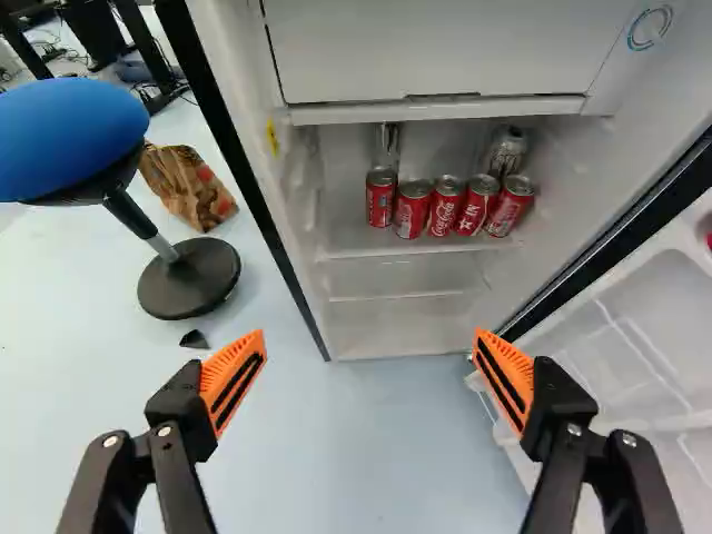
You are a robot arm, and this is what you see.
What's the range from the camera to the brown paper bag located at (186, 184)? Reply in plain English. The z-distance from the camera to the brown paper bag located at (186, 184) is 88.6 centimeters.
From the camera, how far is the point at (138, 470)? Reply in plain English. The point at (138, 470) is at a depth of 10.3 centimeters.
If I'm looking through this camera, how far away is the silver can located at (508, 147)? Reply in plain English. The silver can located at (508, 147) sits 43.4 centimeters from the camera.
